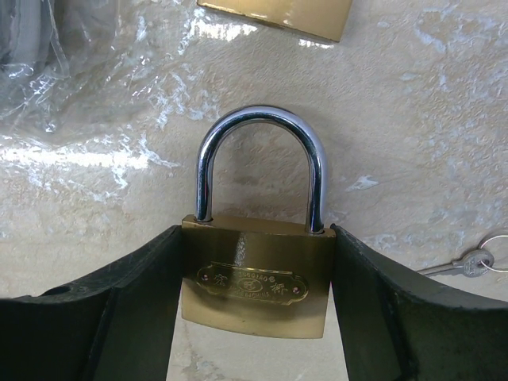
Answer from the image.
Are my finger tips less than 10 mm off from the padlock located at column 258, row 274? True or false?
False.

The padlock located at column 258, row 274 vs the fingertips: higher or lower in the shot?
Lower.

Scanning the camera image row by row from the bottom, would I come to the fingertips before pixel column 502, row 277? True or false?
False.

